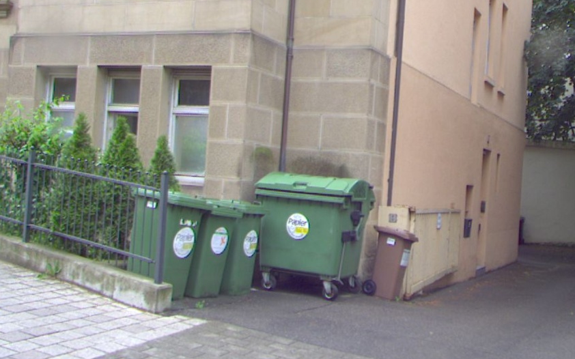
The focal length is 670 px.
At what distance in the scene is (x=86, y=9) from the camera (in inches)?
394

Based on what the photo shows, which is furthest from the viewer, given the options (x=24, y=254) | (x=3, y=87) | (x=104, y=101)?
(x=3, y=87)

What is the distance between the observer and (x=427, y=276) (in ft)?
34.1

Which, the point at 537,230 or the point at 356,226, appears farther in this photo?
the point at 537,230

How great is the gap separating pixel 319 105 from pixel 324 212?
5.91 feet

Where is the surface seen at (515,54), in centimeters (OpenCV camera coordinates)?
(621, -327, 1771)

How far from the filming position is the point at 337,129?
9.16 m

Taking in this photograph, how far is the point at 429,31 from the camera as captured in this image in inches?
440

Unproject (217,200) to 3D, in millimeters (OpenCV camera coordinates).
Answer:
(-865, 265, 8830)

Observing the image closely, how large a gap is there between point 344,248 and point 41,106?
13.2 ft

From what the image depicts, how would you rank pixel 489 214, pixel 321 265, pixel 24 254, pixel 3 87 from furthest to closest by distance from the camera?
1. pixel 489 214
2. pixel 3 87
3. pixel 321 265
4. pixel 24 254

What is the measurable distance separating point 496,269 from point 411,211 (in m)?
8.43

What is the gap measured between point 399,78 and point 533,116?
51.5 ft

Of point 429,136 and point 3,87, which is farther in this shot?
point 3,87

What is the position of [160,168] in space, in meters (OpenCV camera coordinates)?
(-1.42, -0.13, 8.03)

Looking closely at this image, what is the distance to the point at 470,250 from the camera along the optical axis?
1418cm

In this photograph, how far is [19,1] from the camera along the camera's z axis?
39.7ft

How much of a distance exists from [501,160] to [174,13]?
10.1m

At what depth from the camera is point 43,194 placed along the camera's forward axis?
8154 mm

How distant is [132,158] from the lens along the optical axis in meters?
7.53

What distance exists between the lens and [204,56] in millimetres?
8990

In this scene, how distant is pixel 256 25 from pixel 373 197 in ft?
8.60
